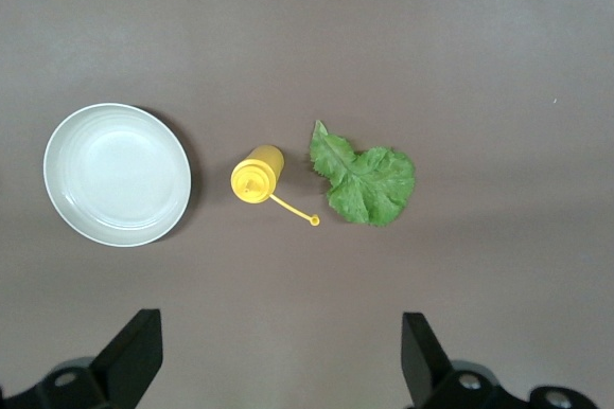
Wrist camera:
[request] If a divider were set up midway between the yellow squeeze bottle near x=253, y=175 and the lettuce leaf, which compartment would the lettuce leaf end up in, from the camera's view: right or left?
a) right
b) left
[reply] a)
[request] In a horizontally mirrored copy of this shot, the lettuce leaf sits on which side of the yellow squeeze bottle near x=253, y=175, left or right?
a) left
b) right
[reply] a)
